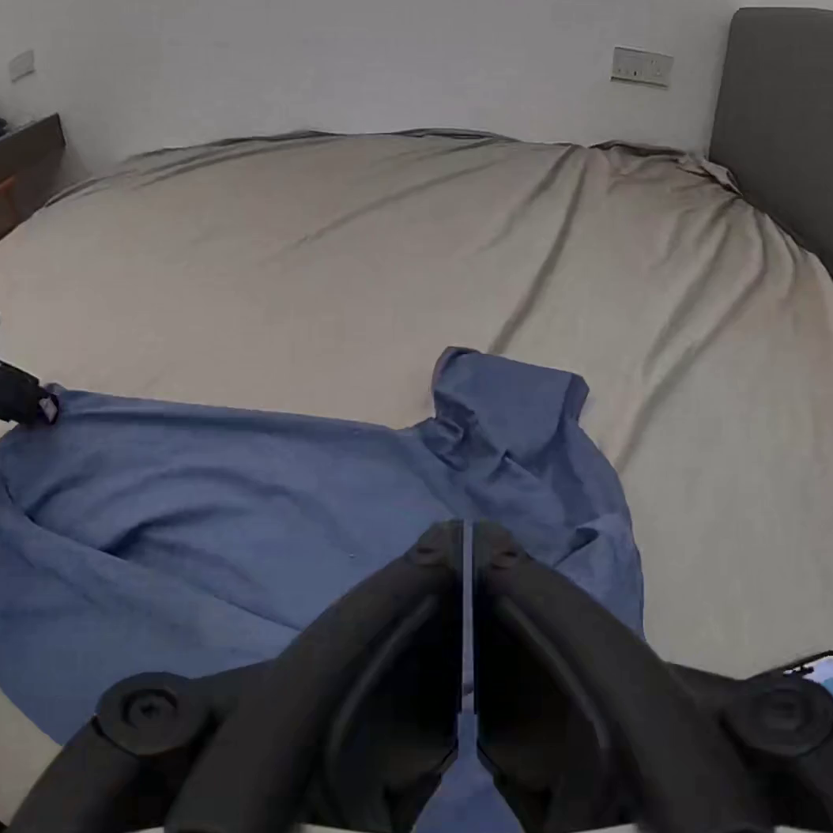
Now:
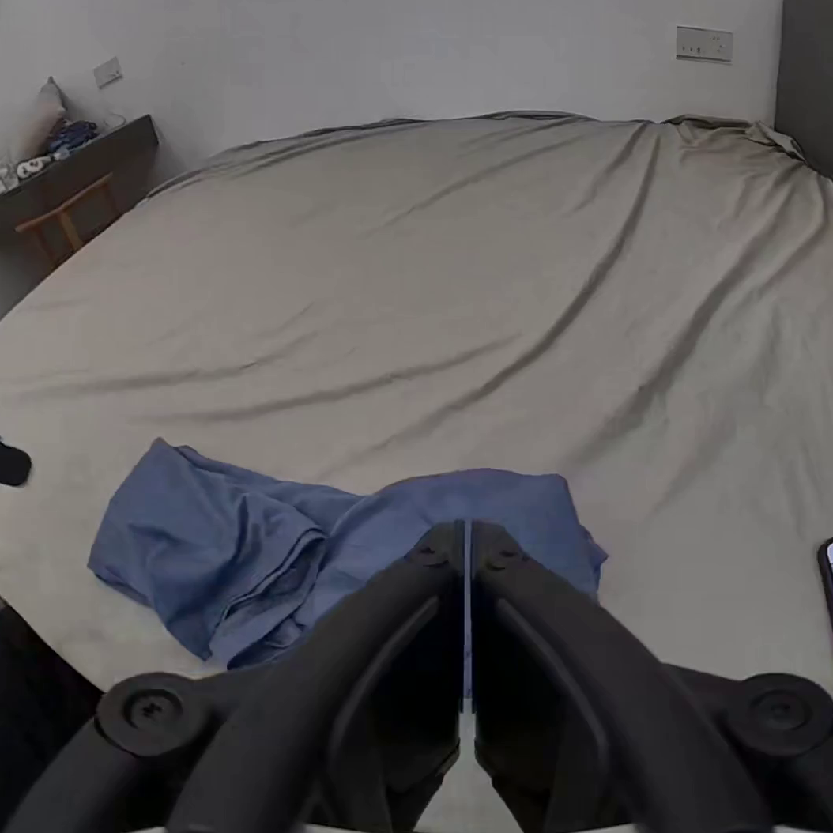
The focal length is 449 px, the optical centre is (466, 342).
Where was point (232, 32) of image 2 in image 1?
[148, 29]
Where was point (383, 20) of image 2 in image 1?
[304, 25]
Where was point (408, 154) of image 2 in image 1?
[315, 172]
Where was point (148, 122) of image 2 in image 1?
[56, 121]
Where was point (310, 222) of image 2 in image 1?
[196, 249]
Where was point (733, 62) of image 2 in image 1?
[671, 88]
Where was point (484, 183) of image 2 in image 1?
[390, 210]
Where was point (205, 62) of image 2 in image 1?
[118, 60]
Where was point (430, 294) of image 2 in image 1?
[310, 350]
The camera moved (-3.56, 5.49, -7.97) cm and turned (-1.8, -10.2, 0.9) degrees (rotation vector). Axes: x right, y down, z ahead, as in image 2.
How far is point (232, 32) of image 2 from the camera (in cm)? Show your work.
Match in image 1: (148, 29)
Lens distortion: too large to triangulate
Estimated depth: about 116.9 cm
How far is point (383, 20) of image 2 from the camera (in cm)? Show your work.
Match in image 1: (304, 25)
Lens distortion: too large to triangulate
Estimated depth: about 113.1 cm
